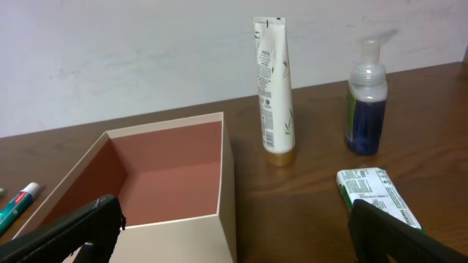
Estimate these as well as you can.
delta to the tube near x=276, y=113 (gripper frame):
Right by 6 centimetres, down by 4 centimetres, forward by 23 centimetres.
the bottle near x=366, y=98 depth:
31 centimetres.
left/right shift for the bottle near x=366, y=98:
Right by 17 centimetres.
